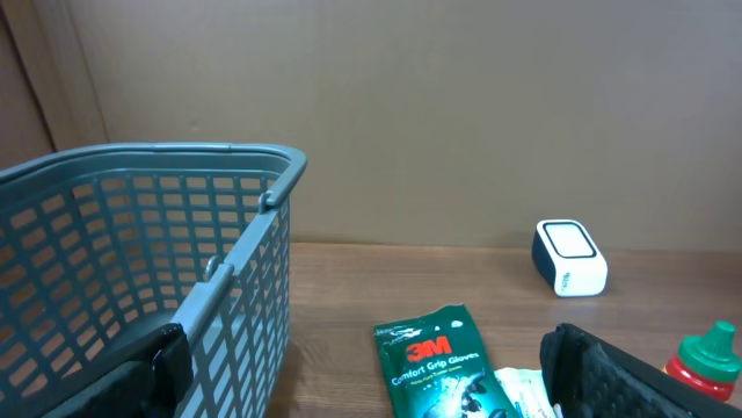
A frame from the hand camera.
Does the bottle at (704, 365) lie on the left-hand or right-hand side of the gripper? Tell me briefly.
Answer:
My answer: right.
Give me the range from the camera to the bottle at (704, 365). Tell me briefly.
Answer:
Close to 31.8 centimeters.
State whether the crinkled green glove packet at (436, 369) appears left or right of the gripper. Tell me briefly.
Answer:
For the crinkled green glove packet at (436, 369), it's right.
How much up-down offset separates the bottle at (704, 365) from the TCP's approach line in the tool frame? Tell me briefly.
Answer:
18.6 centimeters down.
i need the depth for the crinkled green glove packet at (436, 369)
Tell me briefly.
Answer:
The depth is 45.4 centimeters.
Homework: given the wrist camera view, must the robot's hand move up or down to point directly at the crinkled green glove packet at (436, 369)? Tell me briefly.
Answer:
In the picture, down.
